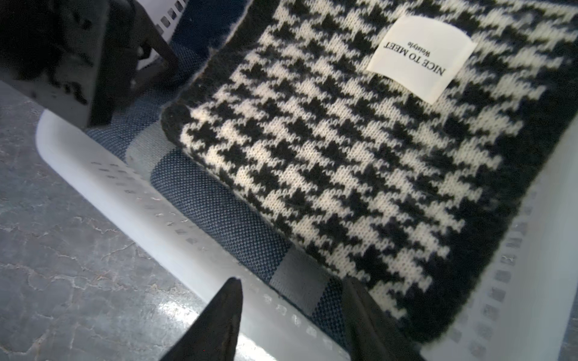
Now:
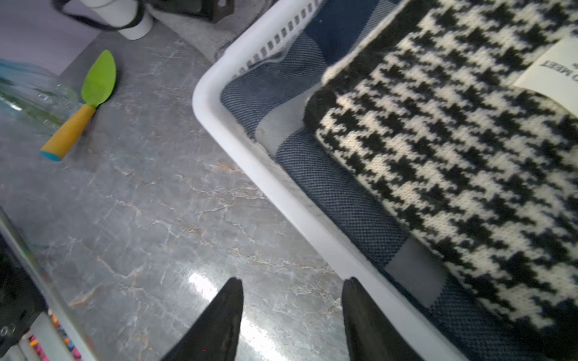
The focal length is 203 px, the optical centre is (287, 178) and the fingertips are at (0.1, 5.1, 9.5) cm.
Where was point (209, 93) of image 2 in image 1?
[58, 124]
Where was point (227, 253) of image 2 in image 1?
[145, 291]
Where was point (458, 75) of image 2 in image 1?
[317, 66]
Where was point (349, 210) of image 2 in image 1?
[230, 229]
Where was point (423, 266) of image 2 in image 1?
[305, 274]
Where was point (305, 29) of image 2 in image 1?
[175, 35]
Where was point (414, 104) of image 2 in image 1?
[275, 104]
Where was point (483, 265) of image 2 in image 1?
[343, 265]
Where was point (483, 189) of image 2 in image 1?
[342, 186]
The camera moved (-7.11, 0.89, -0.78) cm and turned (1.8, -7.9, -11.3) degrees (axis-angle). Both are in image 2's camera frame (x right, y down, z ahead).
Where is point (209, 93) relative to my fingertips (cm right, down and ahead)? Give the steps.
Match in image 1: (58, 124)
Lens distortion: small
Corrected for the turn = (58, 124) rotated by (-1.8, 7.9, 11.3) degrees = (127, 102)
Disparity in x = 127 − 209 = -82 px
Pixels from centre = 127 − 287 = -160 px
Depth = (focal length × move right − pixels from centre × move ahead) ÷ disparity = (203 × (-7.11) − (-160) × (-0.78)) ÷ (-82) = (-1443.33 − 124.8) ÷ (-82) = -1568.13 ÷ (-82) = 19.1 cm
Right of the camera ≈ -7.3 cm
Down from the camera ≈ -7.5 cm
From the fingertips = (right, down, depth) − fingertips = (-7.3, -7.5, 19.1) − (0.1, 5.1, 9.5) = (-7.4, -12.6, 9.6) cm
If I closed now, would that point be between the fingertips? no
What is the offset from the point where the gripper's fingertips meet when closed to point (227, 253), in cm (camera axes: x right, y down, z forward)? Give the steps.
Match in image 1: (145, 291)
Lens distortion: small
Corrected for the turn = (145, 291) rotated by (-1.8, 7.9, 11.3) degrees = (163, 264)
Disparity in x = 163 − 227 = -64 px
Pixels from centre = 163 − 287 = -124 px
Depth = (focal length × move right − pixels from centre × move ahead) ÷ disparity = (203 × (-7.11) − (-124) × (-0.78)) ÷ (-64) = (-1443.33 − 96.72) ÷ (-64) = -1540.05 ÷ (-64) = 24.1 cm
Right of the camera ≈ -7.1 cm
Down from the camera ≈ 8.3 cm
From the fingertips = (right, down, depth) − fingertips = (-7.1, 8.3, 24.1) − (0.1, 5.1, 9.5) = (-7.2, 3.2, 14.6) cm
If I closed now, would that point be between the fingertips? no
